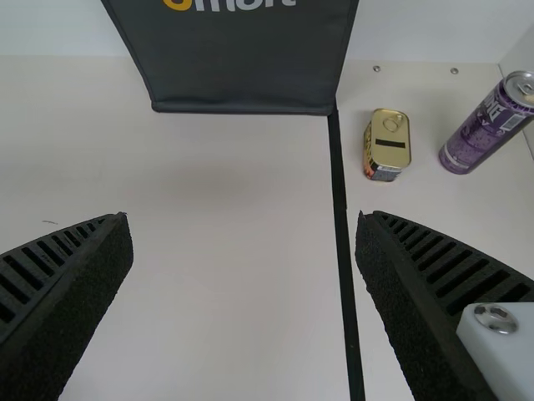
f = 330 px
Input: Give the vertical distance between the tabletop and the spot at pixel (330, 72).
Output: 8.5 centimeters
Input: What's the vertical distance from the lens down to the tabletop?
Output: 43.4 centimeters
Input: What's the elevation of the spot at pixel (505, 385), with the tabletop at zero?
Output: 37.3 centimeters
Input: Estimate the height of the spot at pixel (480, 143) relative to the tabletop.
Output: 8.2 centimeters
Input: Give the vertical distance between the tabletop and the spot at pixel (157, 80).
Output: 6.1 centimeters
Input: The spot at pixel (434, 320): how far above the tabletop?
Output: 36.3 centimeters
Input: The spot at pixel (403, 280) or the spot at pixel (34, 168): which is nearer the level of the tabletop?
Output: the spot at pixel (34, 168)
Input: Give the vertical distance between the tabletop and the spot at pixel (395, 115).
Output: 4.9 centimeters
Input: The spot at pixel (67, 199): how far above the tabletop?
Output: 0.0 centimeters
